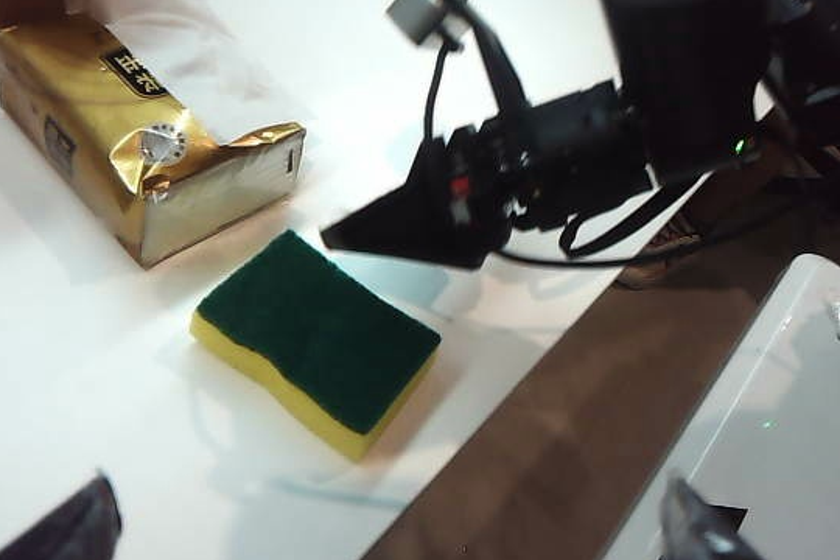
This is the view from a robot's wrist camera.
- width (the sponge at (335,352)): 6.8 centimeters
